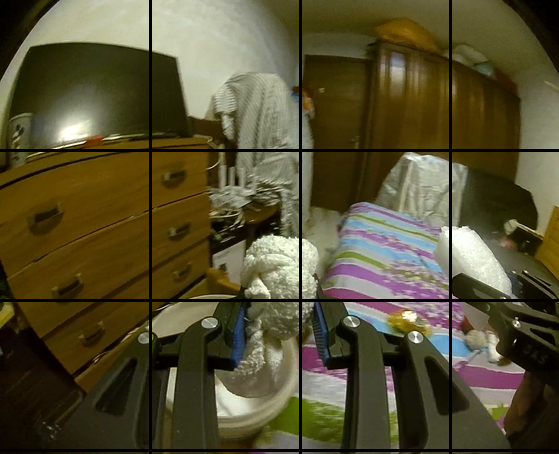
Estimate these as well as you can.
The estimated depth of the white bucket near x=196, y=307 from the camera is 14.4 inches.
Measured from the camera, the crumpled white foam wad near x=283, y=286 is 3.4 inches away.
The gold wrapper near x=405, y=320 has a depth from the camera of 14.0 inches.
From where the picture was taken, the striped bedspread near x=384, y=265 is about 23.9 inches away.
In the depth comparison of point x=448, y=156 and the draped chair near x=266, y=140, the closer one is the draped chair near x=266, y=140.
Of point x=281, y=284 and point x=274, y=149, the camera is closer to point x=281, y=284.
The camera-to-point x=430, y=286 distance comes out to 20.5 inches.
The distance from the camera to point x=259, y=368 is 3.5 inches.
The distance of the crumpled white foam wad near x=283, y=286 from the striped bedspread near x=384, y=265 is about 24.3 inches.
